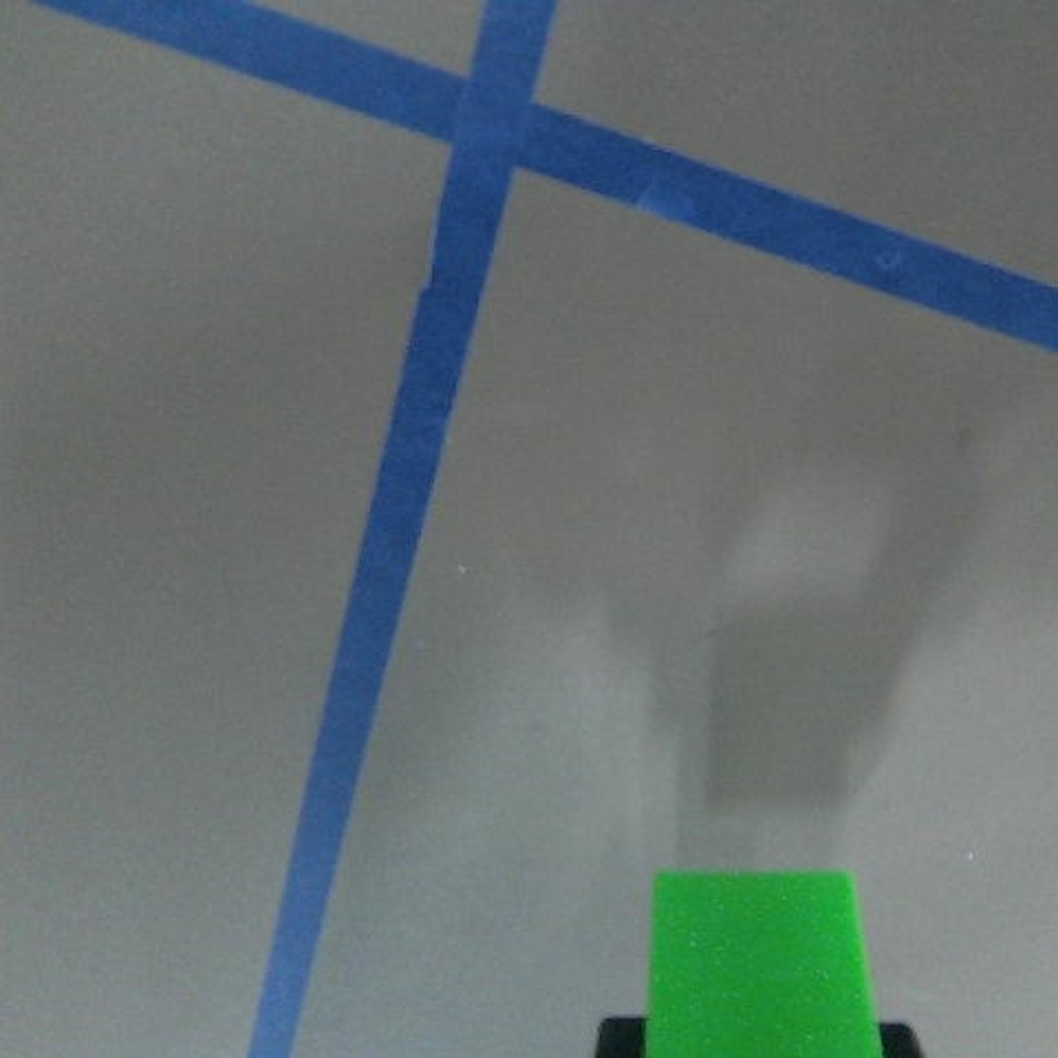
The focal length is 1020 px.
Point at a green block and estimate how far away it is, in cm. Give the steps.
Position in the image: (761, 975)
Edges: (651, 965), (867, 965)
Size in pixels = 867 − 651 = 216 px
Real size ≈ 3.2 cm
Depth = focal length × real size / size in pixels = 1020 × 3.2 / 216 = 15.1 cm
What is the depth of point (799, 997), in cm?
14.3
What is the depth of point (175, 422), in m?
0.180
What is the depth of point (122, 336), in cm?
17.3
